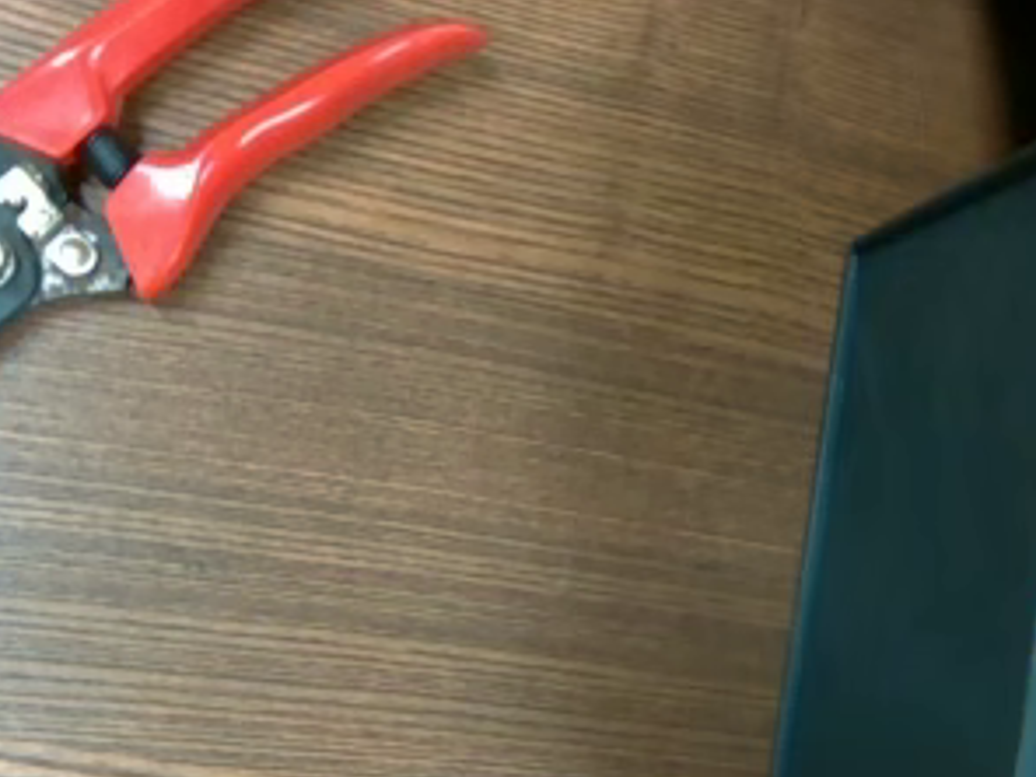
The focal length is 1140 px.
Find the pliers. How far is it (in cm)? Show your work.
Location: (26, 250)
Endpoints: (11, 85), (169, 290)
Size in the image = √((169 − 11)² + (290 − 85)²) = 259 px
Actual size ≈ 5.1 cm
Depth = focal length × actual size / size in the image = 1140 × 5.1 / 259 = 22.4 cm
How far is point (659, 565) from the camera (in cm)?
27.0
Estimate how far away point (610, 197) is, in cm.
27.0
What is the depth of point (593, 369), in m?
0.27
